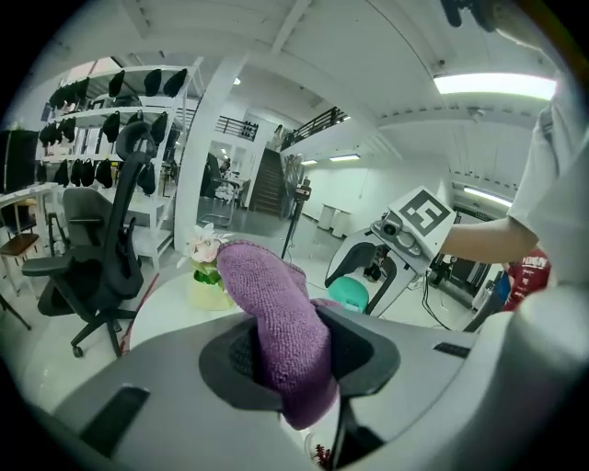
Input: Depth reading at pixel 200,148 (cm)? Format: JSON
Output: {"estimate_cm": 123}
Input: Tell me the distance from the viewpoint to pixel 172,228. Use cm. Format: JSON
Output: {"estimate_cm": 144}
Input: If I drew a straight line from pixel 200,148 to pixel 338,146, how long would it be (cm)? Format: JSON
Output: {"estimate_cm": 350}
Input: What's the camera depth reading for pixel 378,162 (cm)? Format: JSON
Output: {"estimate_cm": 316}
